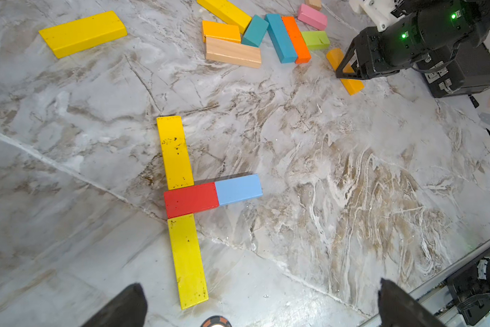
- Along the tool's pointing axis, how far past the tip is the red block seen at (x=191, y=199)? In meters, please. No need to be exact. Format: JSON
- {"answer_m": 0.17}
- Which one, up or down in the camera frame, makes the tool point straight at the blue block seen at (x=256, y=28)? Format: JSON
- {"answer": "up"}
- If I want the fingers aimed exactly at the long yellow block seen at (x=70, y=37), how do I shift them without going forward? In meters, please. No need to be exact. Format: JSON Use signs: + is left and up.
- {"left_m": 0.23, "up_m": 0.08}
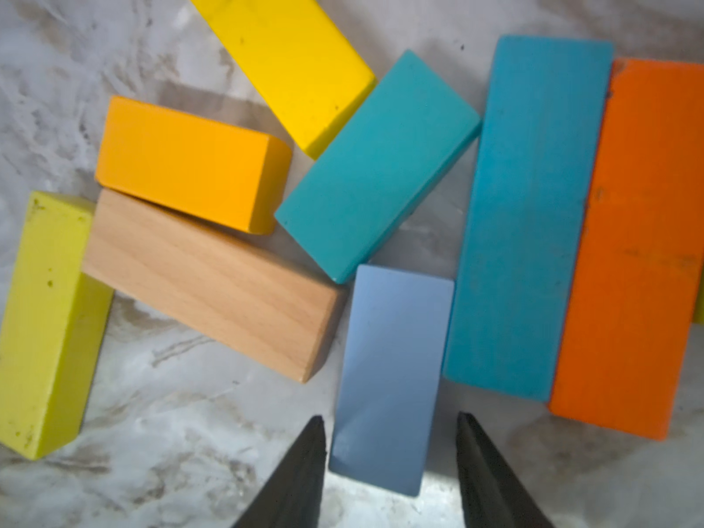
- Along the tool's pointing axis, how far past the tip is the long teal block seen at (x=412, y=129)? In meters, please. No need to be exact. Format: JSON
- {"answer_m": 0.03}
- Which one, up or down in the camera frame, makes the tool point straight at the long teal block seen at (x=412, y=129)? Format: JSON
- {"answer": "up"}
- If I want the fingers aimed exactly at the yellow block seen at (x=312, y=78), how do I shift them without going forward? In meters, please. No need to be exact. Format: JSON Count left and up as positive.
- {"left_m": 0.02, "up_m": 0.09}
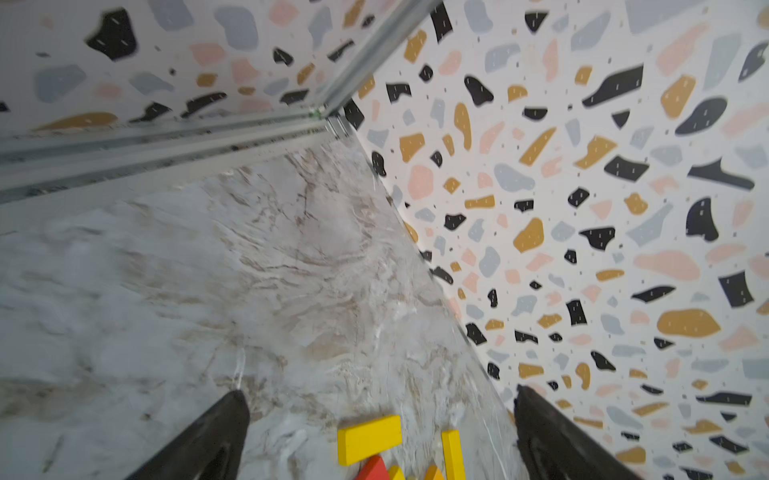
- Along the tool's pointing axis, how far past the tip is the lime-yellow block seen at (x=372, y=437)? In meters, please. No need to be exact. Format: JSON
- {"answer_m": 0.12}
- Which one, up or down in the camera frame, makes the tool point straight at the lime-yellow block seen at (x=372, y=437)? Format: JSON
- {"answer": "down"}
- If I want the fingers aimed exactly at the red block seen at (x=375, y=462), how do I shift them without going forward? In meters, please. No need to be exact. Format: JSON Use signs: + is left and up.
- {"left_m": 0.00, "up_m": -0.25}
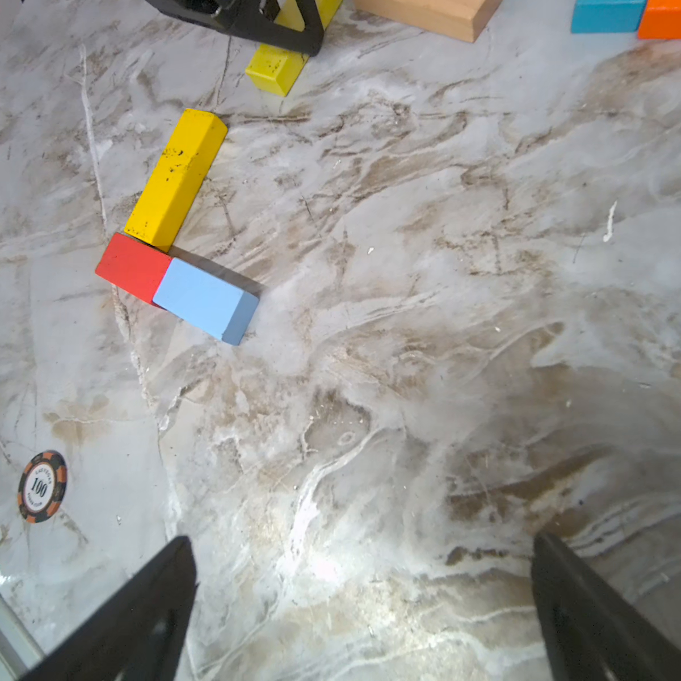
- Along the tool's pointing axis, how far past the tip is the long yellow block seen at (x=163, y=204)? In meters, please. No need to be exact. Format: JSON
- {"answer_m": 0.19}
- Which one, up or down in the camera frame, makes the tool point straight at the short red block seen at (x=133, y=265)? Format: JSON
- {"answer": "up"}
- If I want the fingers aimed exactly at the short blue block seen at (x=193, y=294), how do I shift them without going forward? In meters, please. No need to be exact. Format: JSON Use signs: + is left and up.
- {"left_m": 0.10, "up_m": 0.01}
